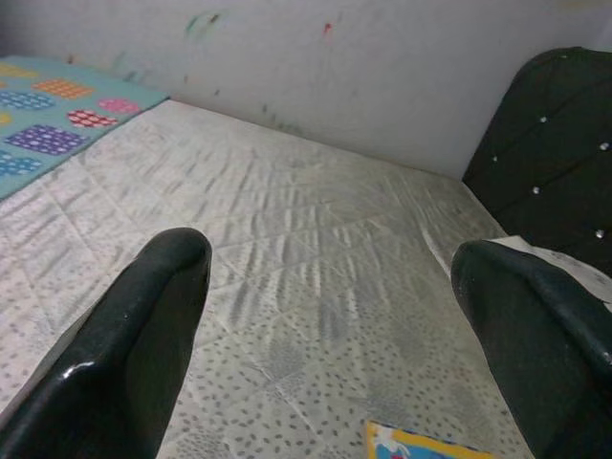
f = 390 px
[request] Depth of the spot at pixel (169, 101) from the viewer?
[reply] Close to 135.6 cm.
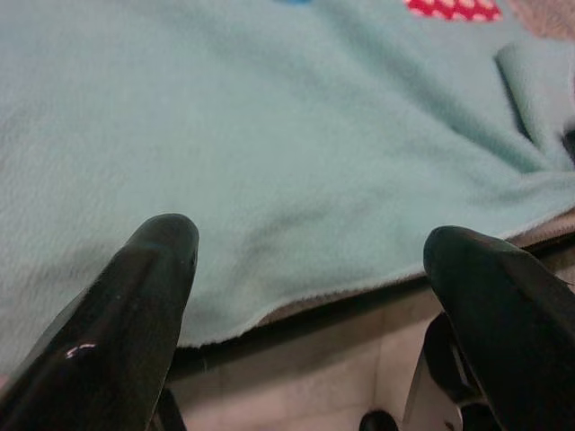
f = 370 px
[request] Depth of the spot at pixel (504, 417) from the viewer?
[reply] Close to 6.8 cm.
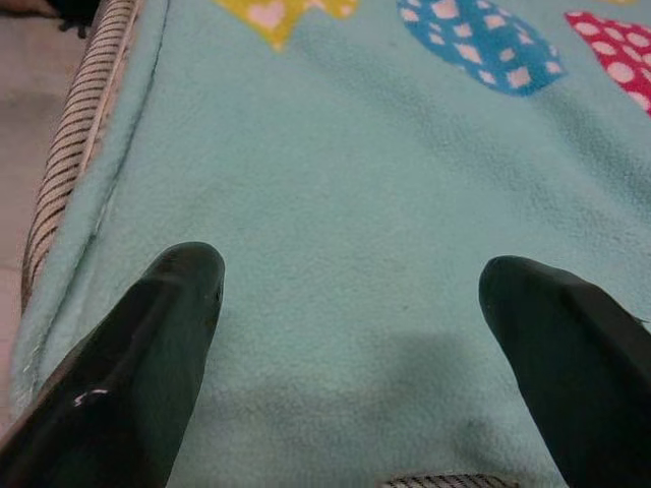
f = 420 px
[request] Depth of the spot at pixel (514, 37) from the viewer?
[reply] Close to 26.6 cm.
